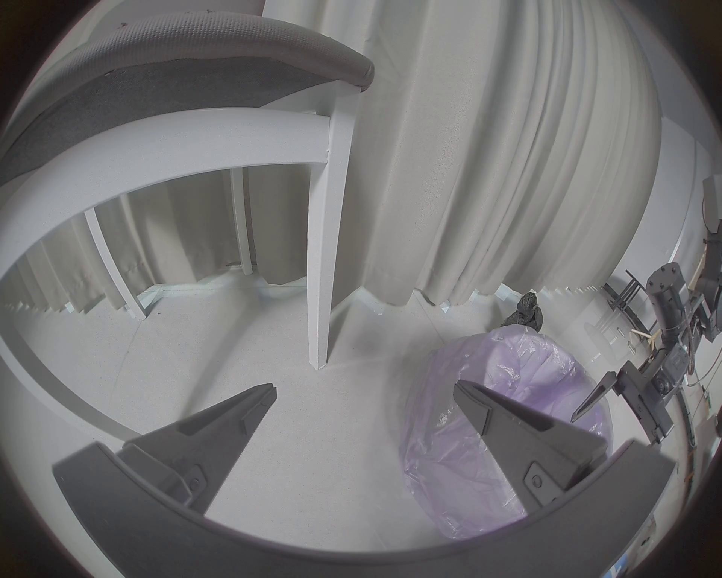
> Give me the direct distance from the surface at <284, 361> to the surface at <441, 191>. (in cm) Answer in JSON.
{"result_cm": 46.7}
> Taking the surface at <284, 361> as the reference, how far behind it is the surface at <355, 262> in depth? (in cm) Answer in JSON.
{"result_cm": 9.2}
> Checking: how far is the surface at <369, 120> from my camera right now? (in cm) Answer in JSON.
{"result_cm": 25.1}
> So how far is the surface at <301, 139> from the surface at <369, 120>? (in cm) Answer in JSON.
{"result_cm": 21.5}
